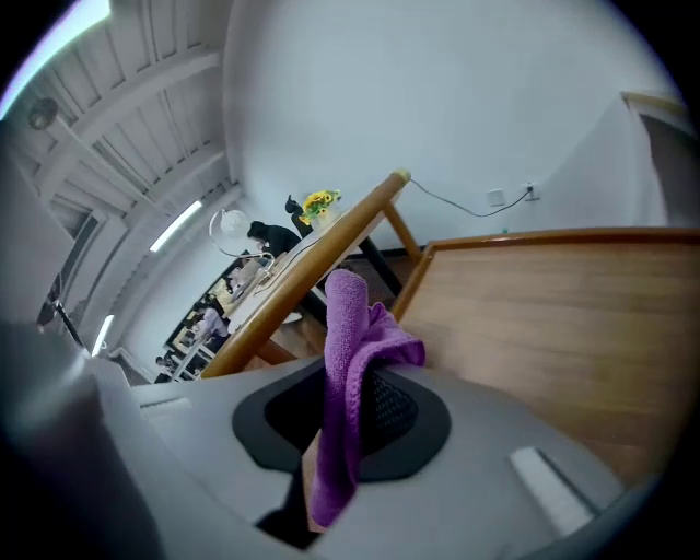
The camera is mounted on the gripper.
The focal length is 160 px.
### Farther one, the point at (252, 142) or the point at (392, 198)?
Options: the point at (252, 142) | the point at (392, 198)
the point at (252, 142)

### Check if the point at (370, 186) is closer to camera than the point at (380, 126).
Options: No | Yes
No

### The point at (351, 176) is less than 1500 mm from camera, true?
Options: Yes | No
Yes

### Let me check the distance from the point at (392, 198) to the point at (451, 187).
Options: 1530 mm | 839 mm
839 mm

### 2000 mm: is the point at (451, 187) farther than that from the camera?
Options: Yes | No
No

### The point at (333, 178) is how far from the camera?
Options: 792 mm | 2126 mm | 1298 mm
1298 mm

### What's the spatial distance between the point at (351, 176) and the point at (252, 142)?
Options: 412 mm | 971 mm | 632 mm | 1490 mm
1490 mm

